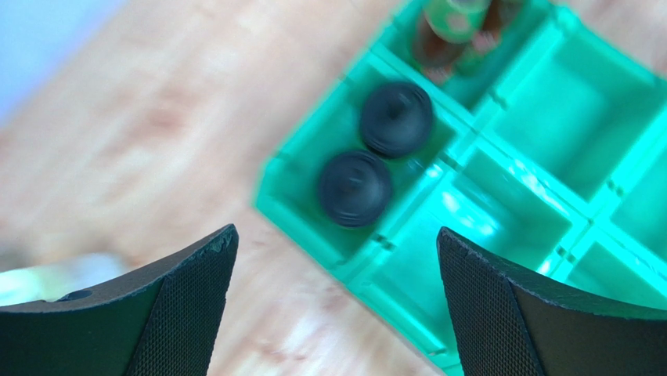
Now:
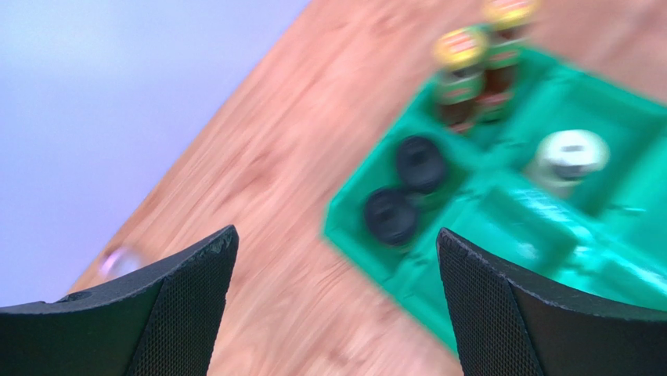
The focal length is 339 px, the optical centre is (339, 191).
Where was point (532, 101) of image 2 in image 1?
[528, 50]
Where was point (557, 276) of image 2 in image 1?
[535, 260]
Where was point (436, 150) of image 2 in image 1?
[417, 101]
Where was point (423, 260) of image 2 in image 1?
[389, 243]
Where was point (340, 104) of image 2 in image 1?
[278, 32]
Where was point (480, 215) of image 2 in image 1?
[446, 185]
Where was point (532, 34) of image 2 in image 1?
out of view
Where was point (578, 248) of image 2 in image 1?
[561, 229]
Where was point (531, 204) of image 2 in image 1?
[518, 177]
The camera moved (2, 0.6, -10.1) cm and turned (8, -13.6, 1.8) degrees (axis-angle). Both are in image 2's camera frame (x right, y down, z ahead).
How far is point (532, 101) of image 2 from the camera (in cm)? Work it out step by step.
In image 1: (528, 50)
Lens distortion: small
Corrected for the turn = (528, 50) rotated by (-8, 13.6, -1.8) degrees = (633, 75)
Disparity in x = 633 − 532 = 101 px
Pixels from centre = 633 − 339 = 294 px
Depth = (focal length × move right − pixels from centre × move ahead) / disparity = (339 × 2 − 294 × (-10.1)) / 101 = (678 − (-2969.4)) / 101 = 3647.4 / 101 = 36.1 cm
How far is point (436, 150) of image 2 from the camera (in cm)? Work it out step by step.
In image 1: (417, 101)
Lens distortion: small
Corrected for the turn = (417, 101) rotated by (-8, 13.6, -1.8) degrees = (502, 141)
Disparity in x = 502 − 436 = 66 px
Pixels from centre = 502 − 339 = 163 px
Depth = (focal length × move right − pixels from centre × move ahead) / disparity = (339 × 2 − 163 × (-10.1)) / 66 = (678 − (-1646.3)) / 66 = 2324.3 / 66 = 35.2 cm
